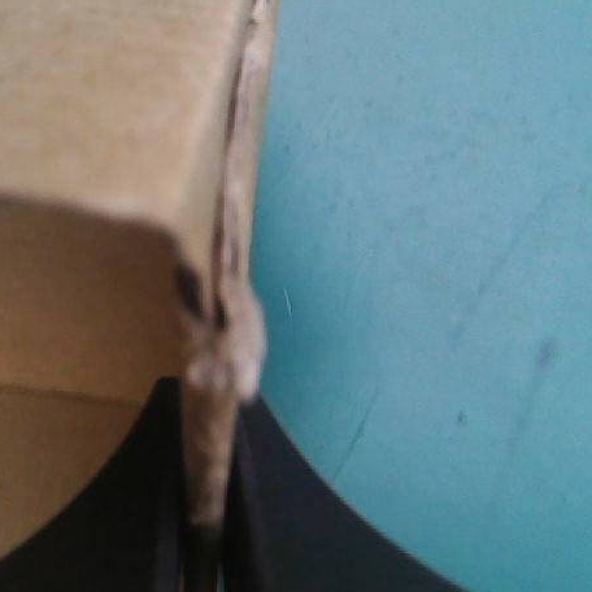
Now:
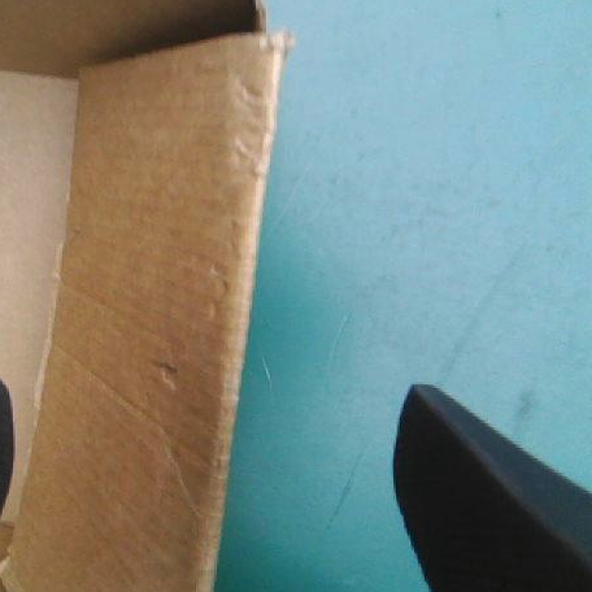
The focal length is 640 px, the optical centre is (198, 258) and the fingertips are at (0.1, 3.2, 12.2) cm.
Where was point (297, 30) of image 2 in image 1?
out of view
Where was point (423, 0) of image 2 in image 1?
out of view
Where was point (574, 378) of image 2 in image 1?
out of view
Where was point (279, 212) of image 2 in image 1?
[311, 133]
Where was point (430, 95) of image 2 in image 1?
[475, 16]
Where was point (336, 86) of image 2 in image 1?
[380, 1]
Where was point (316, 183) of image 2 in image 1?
[351, 105]
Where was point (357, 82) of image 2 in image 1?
out of view
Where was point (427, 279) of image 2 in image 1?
[457, 214]
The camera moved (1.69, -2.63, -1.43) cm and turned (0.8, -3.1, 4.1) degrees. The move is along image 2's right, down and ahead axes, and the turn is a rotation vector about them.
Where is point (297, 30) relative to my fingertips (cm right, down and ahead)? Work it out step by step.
In image 1: out of view, so can't triangulate
Depth ≈ 22.9 cm
Right of the camera = (x − centre x) × depth ÷ focal length = (297 − 198) × 22.9 ÷ 640 = 3.5 cm
Down from the camera = (y − centre y) × depth ÷ focal length = (30 − 258) × 22.9 ÷ 640 = -8.2 cm
Offset = (right, down, depth) − fingertips = (3.5, -8.2, 22.9) − (0.1, 3.2, 12.2) = (3.4, -11.4, 10.7) cm
Between the fingers? no
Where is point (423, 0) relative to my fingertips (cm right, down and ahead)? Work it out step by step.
In image 1: out of view, so can't triangulate
Depth ≈ 22.5 cm
Right of the camera = (x − centre x) × depth ÷ focal length = (423 − 198) × 22.5 ÷ 640 = 7.9 cm
Down from the camera = (y − centre y) × depth ÷ focal length = (0 − 258) × 22.5 ÷ 640 = -9.1 cm
Offset = (right, down, depth) − fingertips = (7.9, -9.1, 22.5) − (0.1, 3.2, 12.2) = (7.8, -12.3, 10.3) cm
Between the fingers? no
